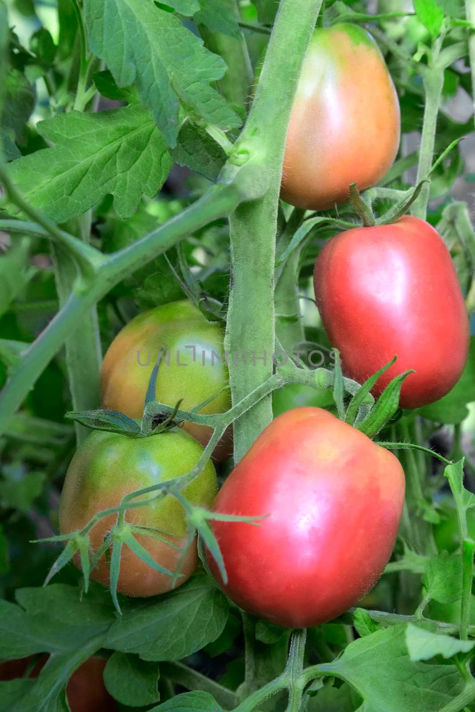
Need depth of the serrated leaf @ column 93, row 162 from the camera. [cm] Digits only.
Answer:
45.7
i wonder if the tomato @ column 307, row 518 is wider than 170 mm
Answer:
nope
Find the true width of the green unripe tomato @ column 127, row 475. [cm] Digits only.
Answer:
6.6
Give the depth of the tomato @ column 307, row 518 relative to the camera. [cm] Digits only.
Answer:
40.3
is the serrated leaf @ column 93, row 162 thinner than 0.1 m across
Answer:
yep
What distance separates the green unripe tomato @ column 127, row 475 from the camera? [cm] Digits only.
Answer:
44.6
